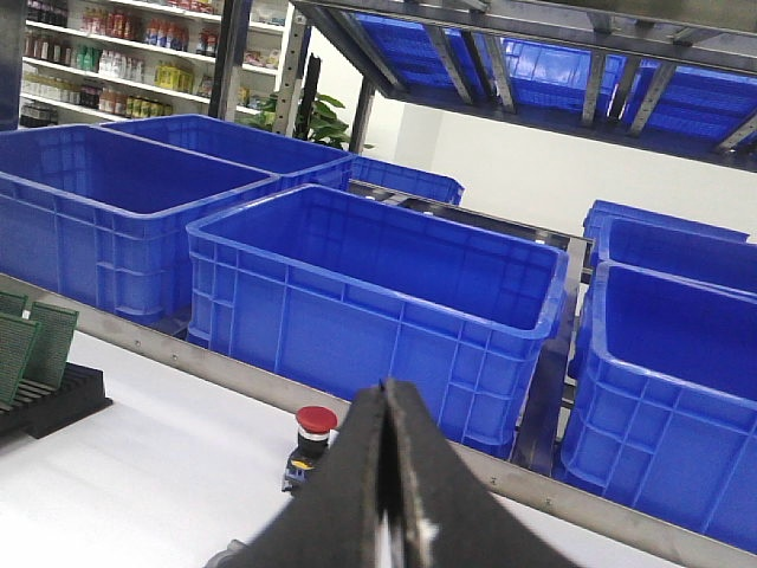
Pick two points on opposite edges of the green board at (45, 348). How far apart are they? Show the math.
Real span ~ 7.2 cm
Edge pixels: (37, 381), (56, 307)
Apparent span = sqrt((56 - 37)**2 + (381 - 307)**2) = 76 px
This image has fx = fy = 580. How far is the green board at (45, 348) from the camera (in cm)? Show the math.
Distance from the camera = focal length * real span / apparent span = 580 * 7.2 / 76 = 54.9 cm
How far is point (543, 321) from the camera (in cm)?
59.8
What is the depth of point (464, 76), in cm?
209.0
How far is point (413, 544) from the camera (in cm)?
6.6
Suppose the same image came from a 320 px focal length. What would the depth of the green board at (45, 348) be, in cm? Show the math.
Distance from the camera = focal length * real span / apparent span = 320 * 7.2 / 76 = 30.3 cm
